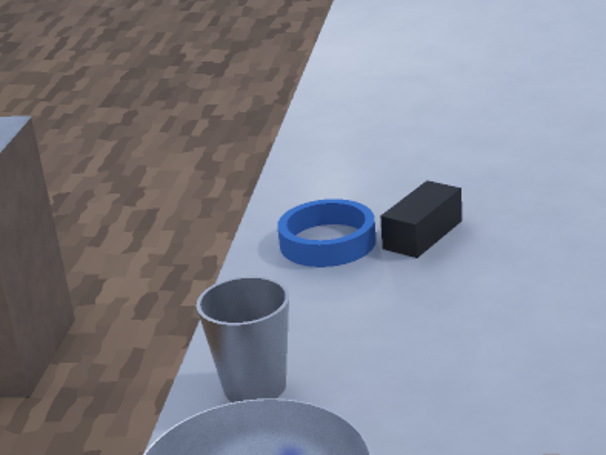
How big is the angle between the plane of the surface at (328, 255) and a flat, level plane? 90 deg
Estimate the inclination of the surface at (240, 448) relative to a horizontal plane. 57 deg
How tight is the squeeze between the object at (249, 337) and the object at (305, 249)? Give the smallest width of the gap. 16.3 cm
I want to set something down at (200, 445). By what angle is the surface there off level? 71 deg
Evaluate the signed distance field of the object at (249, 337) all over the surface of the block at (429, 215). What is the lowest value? 20.5 cm
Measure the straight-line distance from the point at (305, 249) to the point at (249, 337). 23.2 cm
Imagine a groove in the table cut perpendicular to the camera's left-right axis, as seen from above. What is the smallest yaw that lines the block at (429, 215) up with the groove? 39 deg
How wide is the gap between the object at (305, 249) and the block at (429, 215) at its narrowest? 0.9 cm
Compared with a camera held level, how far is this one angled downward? 28 deg
